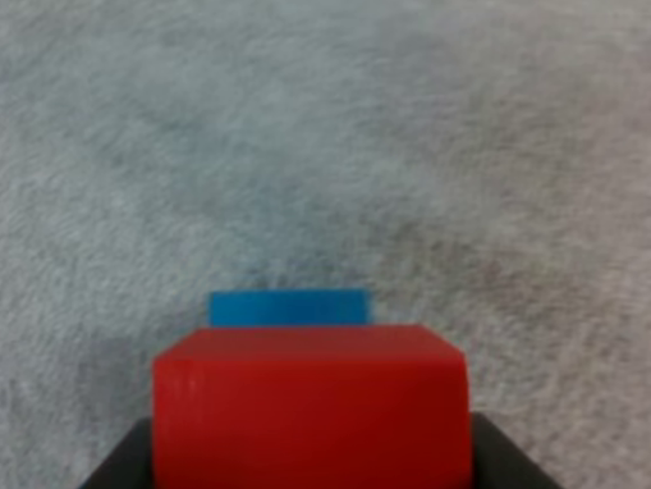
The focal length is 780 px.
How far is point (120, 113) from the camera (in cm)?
23.3
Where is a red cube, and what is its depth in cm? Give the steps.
Location: (298, 435)
Opposite edges: (154, 435), (470, 435)
Size in pixels = 470 − 154 = 316 px
Physical size ≈ 3.8 cm
Depth = focal length × physical size / size in pixels = 780 × 3.8 / 316 = 9.4 cm
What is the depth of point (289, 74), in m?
0.233
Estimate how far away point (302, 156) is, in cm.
23.0
